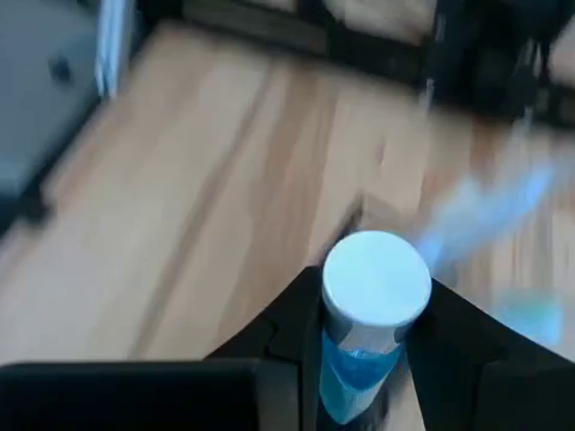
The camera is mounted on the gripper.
Q1. Compared with the white cap near (x=376, y=281), is the spot at pixel (x=12, y=145) closer to the camera? Reply YES or NO.
A1. NO

Q2. Between the spot at pixel (x=340, y=347) and the white cap near (x=376, y=281), what's the distance?
A2. roughly 1.9 centimetres

Q3. How far away from the viewer does the spot at pixel (x=494, y=146) sit?
A3. roughly 39.4 centimetres

